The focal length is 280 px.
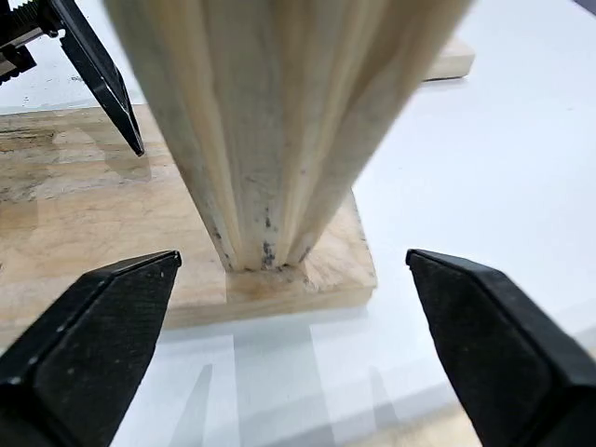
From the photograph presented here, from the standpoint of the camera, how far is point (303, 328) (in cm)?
14.2

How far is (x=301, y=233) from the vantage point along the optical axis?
100mm

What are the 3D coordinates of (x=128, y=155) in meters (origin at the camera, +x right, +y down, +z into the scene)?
(-0.097, -0.049, 0.164)

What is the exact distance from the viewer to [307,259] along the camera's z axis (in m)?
0.136

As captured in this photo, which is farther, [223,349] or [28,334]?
[223,349]

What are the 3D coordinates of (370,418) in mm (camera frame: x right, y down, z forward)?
(33, 79, 126)

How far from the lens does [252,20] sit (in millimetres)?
35

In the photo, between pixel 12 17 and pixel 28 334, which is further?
pixel 12 17

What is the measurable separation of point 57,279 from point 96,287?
8.9 centimetres

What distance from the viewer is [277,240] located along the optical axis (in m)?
0.102

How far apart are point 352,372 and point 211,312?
7.2cm

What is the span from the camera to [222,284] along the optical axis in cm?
13.1

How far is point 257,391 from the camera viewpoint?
0.430 feet

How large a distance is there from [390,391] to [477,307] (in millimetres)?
87

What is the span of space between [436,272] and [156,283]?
8.3cm

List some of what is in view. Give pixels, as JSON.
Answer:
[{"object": "standing leg", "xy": [279, 122]}]

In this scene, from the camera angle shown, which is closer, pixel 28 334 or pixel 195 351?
pixel 28 334

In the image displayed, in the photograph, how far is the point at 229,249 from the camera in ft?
0.353
